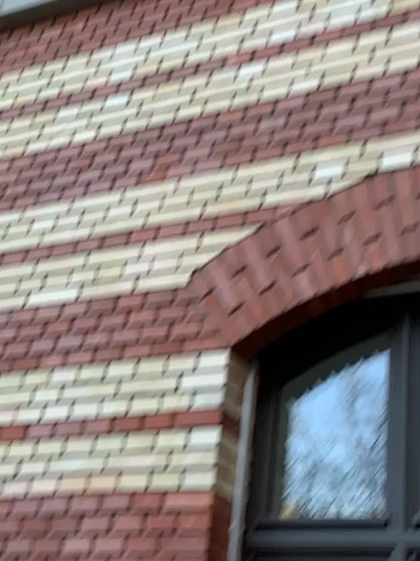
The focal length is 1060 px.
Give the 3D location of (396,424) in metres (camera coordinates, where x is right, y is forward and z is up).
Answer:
(0.61, 3.49, -0.47)

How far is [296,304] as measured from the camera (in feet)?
12.0

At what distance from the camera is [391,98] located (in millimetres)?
3818

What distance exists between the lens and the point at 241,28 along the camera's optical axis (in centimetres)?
437

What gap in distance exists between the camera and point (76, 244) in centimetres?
429

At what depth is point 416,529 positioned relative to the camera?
3.27 metres

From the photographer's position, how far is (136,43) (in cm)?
466

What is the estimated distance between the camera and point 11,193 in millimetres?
4642

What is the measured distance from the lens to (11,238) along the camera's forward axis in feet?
14.7

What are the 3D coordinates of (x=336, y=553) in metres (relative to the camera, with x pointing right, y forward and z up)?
(0.40, 3.41, -0.88)

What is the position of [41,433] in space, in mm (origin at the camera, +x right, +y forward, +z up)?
(-625, 3925, -567)

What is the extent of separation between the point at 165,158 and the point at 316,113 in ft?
2.18

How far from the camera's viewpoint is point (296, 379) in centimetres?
389
